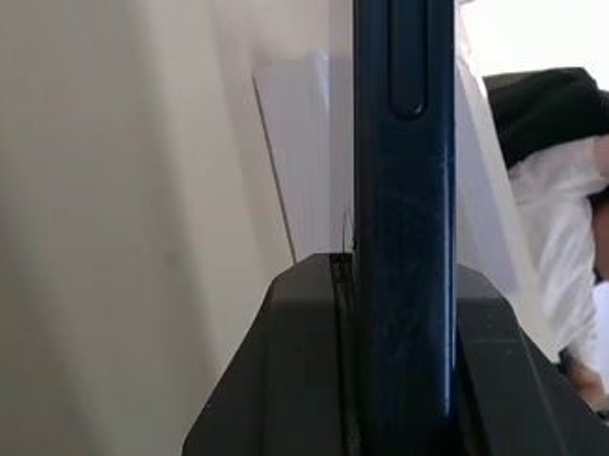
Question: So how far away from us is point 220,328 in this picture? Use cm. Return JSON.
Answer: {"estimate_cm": 17.7}

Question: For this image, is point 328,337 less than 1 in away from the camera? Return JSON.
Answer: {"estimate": false}

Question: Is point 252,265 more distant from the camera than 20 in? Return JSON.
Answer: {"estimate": false}

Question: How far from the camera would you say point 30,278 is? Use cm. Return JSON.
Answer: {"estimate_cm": 12.6}

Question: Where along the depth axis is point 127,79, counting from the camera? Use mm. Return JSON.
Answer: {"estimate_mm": 173}

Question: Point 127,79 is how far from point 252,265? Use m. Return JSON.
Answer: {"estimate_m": 0.061}

